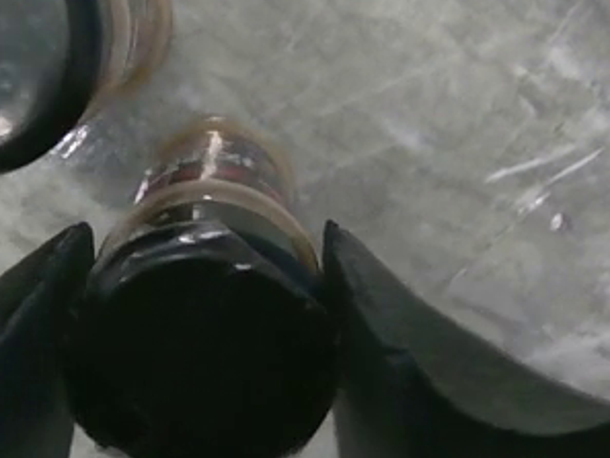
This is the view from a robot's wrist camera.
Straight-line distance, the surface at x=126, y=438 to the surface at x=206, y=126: 4.3 inches.
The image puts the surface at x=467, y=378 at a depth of 3.3 inches.
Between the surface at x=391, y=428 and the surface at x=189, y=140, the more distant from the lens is the surface at x=189, y=140.
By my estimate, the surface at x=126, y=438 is 4.7 inches from the camera.
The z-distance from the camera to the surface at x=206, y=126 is 8.4 inches.
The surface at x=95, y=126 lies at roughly 8.3 inches from the camera.
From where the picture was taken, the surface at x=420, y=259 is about 8.9 inches away.
